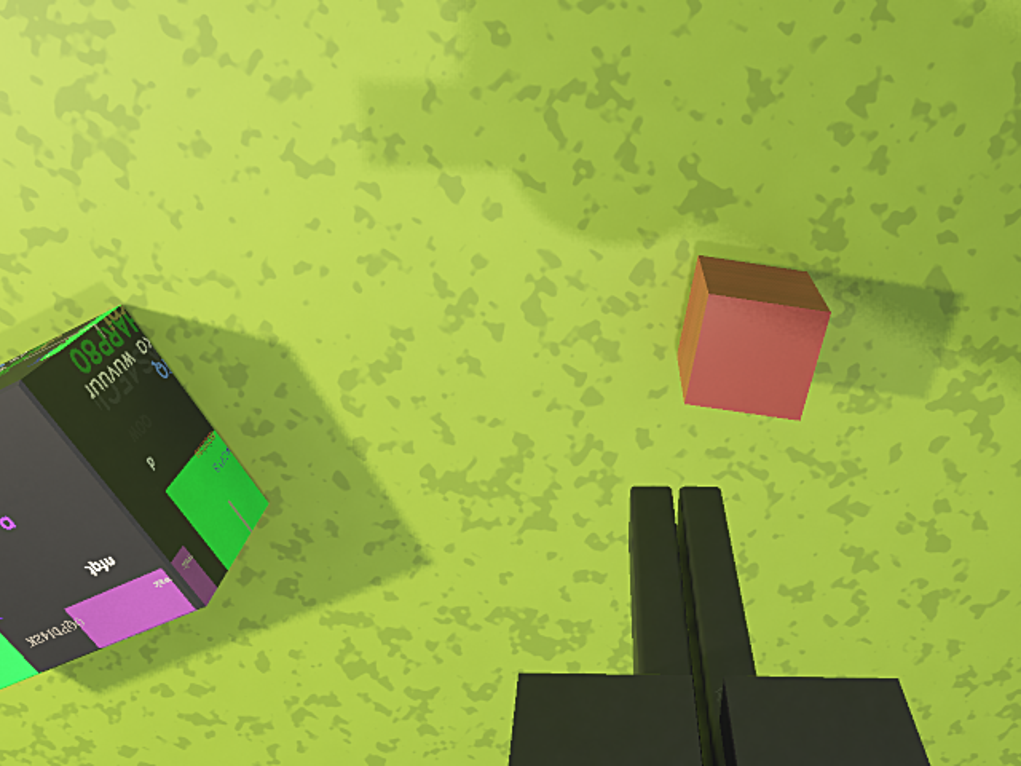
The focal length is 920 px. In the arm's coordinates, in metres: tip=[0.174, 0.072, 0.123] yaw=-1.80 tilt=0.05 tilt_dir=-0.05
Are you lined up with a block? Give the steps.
Block: at (750, 339)
Going straight down, the gripper lands at: (643, 231)
Offset right in the image ≈ 0.026 m
Offset up in the image ≈ -0.018 m
Image right, in the arm's axes = (cos(yaw), sin(yaw)) = (cos(-1.80), sin(-1.80)) = (-0.227, -0.974)
Image up, in the arm's axes = (-sin(yaw), cos(yaw)) = (0.974, -0.227)
Move = offset right * image right + offset up * image up = 0.026 * (-0.227, -0.974) + (-0.018) * (0.974, -0.227) = (-0.023, -0.021) m
Target = tip + move = (0.174, 0.072) + (-0.023, -0.021) = (0.151, 0.051) m
Length of the move = sqrt((-0.023)^2 + (-0.021)^2) = 0.031 m
Lined up (within 0.02 m)? 0.031 >= 0.02, so no
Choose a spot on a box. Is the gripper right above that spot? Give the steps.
Box: at (63, 511)
Going straight down, the gripper lands at: (643, 231)
Offset right in the image ≈ -0.137 m
Offset up in the image ≈ -0.057 m
Image right, in the arm's axes = (cos(yaw), sin(yaw)) = (cos(-1.80), sin(-1.80)) = (-0.227, -0.974)
Image up, in the arm's axes = (-sin(yaw), cos(yaw)) = (0.974, -0.227)
Move = offset right * image right + offset up * image up = -0.137 * (-0.227, -0.974) + (-0.057) * (0.974, -0.227) = (-0.024, 0.146) m
Target = tip + move = (0.174, 0.072) + (-0.024, 0.146) = (0.150, 0.218) m
Length of the move = sqrt((-0.024)^2 + 0.146^2) = 0.148 m
Lined up (within 0.02 m)? 0.148 >= 0.02, so no
